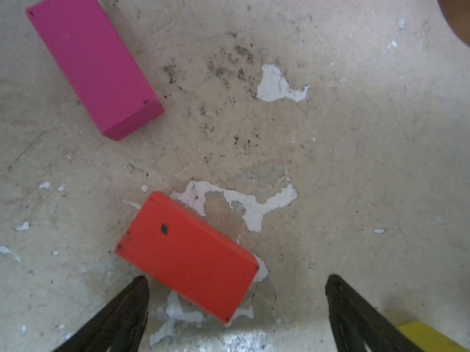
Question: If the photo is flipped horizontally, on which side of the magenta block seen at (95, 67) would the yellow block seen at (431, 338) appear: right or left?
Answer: left

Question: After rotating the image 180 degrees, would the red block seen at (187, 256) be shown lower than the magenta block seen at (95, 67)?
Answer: no

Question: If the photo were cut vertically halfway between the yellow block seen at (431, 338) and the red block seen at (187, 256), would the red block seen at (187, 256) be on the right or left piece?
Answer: left

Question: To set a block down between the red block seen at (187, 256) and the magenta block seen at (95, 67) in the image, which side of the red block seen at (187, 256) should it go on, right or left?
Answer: left

